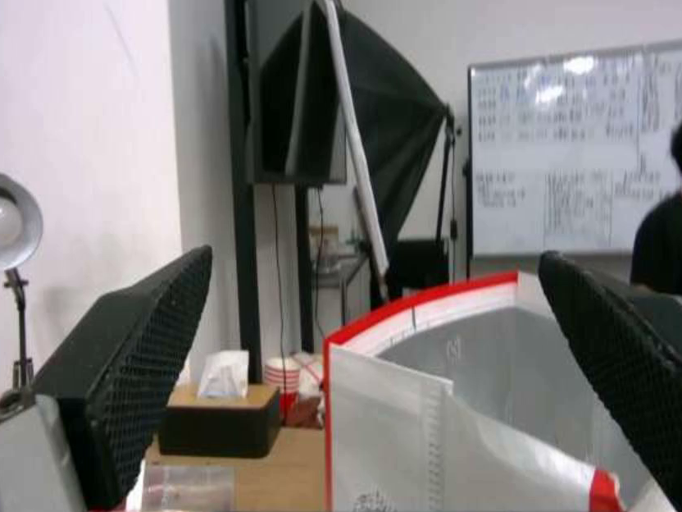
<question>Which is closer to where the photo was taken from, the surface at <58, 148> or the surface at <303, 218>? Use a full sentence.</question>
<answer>Comparing the surface at <58, 148> with the surface at <303, 218>, the nearer to the camera is the surface at <58, 148>.</answer>
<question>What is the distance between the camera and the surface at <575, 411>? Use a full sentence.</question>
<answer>The depth at the surface at <575, 411> is 17.1 inches.</answer>
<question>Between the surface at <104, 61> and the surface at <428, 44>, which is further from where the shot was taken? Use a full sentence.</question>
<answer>Between the surface at <428, 44> and the surface at <104, 61>, the object deeper in the scene is the surface at <428, 44>.</answer>
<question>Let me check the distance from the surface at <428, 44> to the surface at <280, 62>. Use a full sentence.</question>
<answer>The vector from the surface at <428, 44> to the surface at <280, 62> has a length of 72.8 inches.</answer>
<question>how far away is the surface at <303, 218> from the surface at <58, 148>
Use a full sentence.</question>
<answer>distance from the surface at <58, 148> to the surface at <303, 218> is roughly 30.5 inches</answer>
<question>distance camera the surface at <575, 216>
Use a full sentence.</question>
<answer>The surface at <575, 216> sits 89.5 inches from the camera.</answer>
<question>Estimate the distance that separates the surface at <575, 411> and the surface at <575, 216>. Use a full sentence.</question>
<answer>distance from the surface at <575, 411> to the surface at <575, 216> is roughly 85.0 inches</answer>
